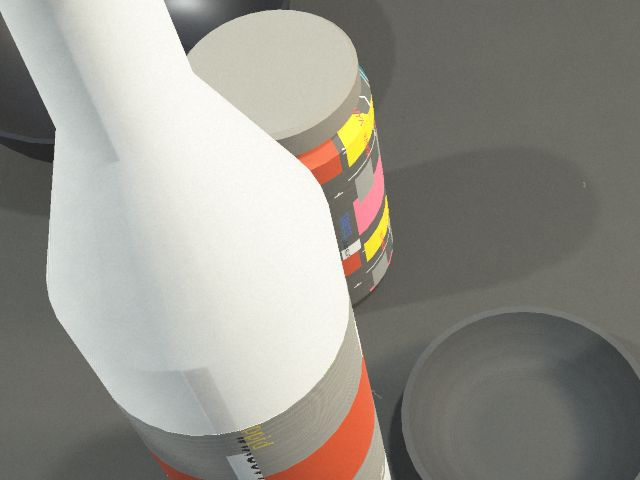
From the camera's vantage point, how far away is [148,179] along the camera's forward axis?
0.671 feet

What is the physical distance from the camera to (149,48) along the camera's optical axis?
0.613 feet

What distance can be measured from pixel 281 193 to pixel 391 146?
0.285m

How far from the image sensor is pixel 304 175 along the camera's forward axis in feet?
0.813

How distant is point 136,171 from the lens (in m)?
0.203

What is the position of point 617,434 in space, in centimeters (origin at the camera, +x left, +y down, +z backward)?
(-11.9, 7.8, -38.8)

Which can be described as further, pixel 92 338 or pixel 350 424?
pixel 350 424

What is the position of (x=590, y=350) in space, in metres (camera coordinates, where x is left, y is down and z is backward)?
(-0.113, 0.046, -0.403)

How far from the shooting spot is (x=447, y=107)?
20.41 inches

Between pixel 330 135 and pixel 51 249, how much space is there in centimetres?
15.2

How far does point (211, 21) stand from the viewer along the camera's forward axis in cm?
57.3

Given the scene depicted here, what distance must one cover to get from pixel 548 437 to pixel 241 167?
0.763ft

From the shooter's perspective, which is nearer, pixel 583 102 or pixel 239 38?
pixel 239 38

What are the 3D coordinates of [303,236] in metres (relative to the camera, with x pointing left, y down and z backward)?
(0.004, -0.001, -0.235)

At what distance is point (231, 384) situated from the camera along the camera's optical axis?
9.40 inches

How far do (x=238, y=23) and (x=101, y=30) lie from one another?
8.68 inches

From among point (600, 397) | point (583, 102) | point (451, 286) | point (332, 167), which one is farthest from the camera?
point (583, 102)

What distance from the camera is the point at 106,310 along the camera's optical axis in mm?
225

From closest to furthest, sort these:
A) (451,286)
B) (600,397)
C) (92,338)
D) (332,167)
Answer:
(92,338)
(332,167)
(600,397)
(451,286)

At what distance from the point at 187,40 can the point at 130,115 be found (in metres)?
0.395

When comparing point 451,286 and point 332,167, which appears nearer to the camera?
point 332,167

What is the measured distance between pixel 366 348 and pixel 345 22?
0.221 meters

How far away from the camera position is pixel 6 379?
1.503 ft
